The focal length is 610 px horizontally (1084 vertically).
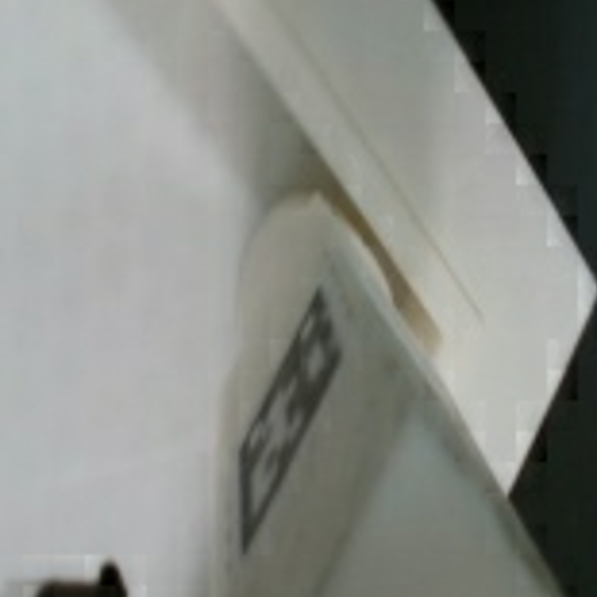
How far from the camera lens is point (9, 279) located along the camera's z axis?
5.55 inches

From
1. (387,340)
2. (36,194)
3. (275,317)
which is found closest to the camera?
(387,340)

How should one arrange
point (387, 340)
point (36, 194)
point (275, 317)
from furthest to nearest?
point (36, 194)
point (275, 317)
point (387, 340)

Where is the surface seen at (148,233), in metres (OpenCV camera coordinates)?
(-0.035, -0.009, 0.144)

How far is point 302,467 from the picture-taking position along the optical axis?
0.247ft

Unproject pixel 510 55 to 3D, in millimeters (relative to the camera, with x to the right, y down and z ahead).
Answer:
(54, -35, 152)

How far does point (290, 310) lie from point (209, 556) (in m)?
0.064

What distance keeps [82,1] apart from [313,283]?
0.222 ft

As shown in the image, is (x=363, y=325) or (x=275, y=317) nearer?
(x=363, y=325)

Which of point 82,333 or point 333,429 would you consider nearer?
point 333,429

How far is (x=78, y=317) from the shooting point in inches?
5.68

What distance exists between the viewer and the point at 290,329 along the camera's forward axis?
4.09 inches

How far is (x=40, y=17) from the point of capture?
0.134 metres

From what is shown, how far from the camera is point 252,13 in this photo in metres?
0.115

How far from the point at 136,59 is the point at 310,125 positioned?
44mm

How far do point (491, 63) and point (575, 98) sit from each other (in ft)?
0.081

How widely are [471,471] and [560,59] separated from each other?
11.6 centimetres

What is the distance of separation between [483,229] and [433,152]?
0.015m

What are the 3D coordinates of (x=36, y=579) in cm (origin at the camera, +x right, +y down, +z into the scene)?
(-6.3, 3.8, 15.1)

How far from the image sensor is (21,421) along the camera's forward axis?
5.74 inches

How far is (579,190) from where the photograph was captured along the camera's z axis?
6.26 inches

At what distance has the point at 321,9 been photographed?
0.380ft
